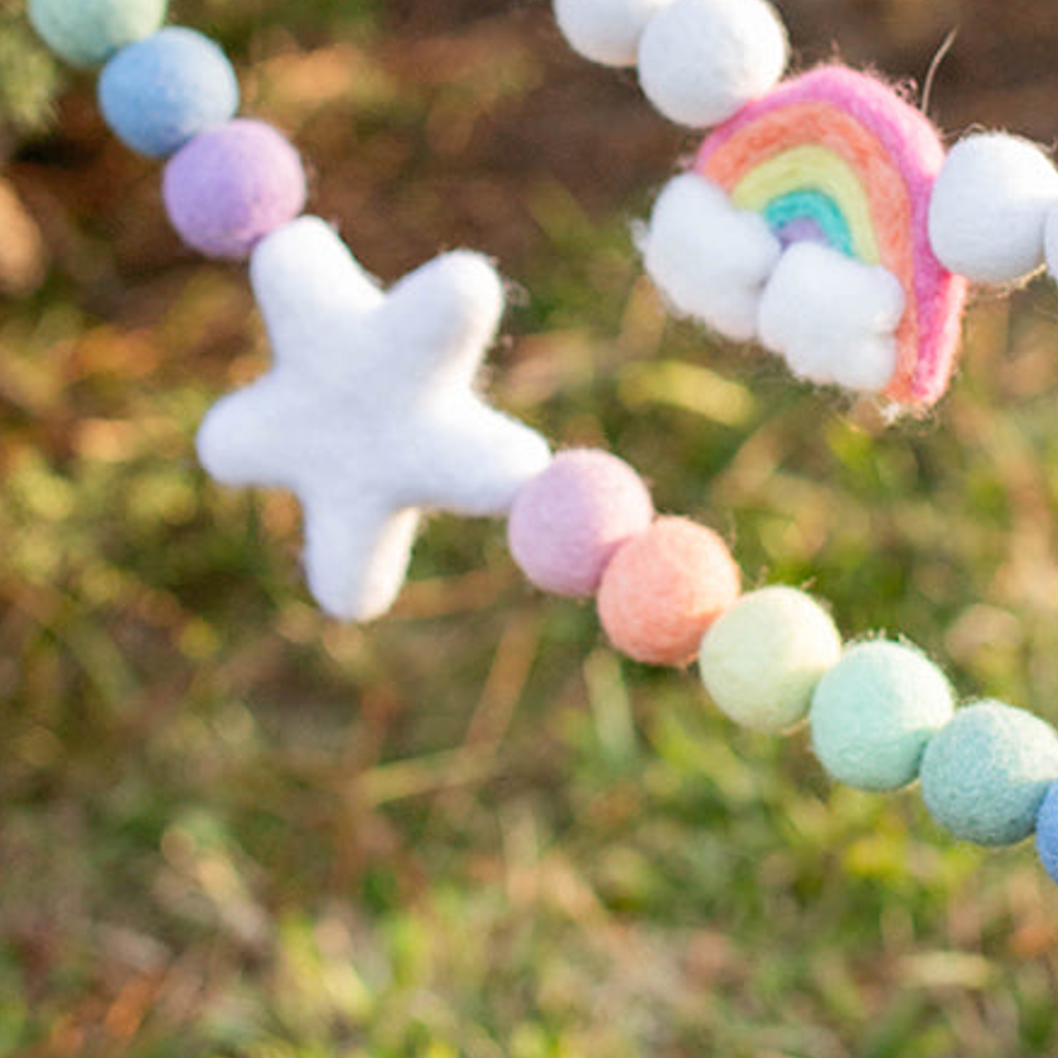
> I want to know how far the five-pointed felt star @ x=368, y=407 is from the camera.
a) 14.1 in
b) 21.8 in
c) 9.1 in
b
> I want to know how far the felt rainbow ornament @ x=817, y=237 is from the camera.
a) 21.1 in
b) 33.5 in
a
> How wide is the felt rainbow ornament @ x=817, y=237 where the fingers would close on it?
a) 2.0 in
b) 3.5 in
a
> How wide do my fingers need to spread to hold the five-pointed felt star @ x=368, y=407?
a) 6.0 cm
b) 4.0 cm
a
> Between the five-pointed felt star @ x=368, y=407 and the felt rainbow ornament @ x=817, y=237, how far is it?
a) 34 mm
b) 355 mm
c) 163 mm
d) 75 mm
d
